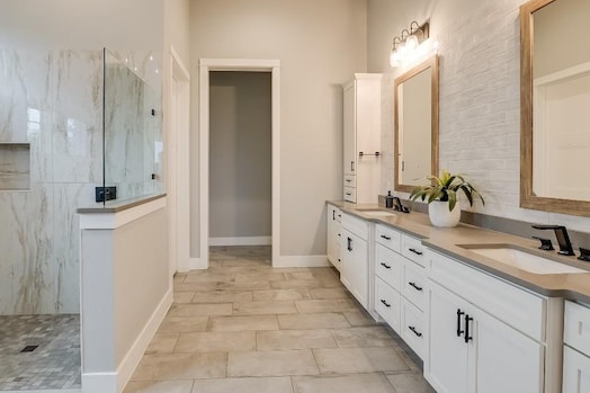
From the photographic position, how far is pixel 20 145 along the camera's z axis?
3.59m

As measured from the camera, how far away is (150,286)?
10.5ft

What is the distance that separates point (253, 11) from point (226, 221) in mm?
3305

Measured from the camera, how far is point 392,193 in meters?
4.26

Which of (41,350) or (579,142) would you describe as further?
(41,350)

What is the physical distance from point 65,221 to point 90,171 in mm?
458

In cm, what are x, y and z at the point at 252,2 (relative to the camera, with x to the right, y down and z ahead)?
(-51, -237, 513)

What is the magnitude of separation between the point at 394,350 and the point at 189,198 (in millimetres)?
3123

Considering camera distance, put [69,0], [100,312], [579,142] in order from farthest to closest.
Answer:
[69,0]
[100,312]
[579,142]

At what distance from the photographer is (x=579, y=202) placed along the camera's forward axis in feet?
5.90

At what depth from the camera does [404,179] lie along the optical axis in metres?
3.94

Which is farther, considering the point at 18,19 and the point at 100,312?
the point at 18,19

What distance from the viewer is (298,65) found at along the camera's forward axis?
521cm

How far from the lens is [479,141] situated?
2604 millimetres

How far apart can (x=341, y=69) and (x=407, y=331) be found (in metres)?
3.57

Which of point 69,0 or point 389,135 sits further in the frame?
point 389,135

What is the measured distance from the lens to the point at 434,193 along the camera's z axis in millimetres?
2686

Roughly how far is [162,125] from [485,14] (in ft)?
8.70

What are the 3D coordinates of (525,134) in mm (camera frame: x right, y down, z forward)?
(1203, -323, 2139)

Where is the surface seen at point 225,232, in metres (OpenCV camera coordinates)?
(-1.12, 0.58, 6.99)

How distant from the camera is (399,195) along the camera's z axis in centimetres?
408

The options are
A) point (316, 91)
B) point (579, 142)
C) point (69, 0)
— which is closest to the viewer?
point (579, 142)

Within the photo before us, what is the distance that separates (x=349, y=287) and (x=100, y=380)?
2223 mm
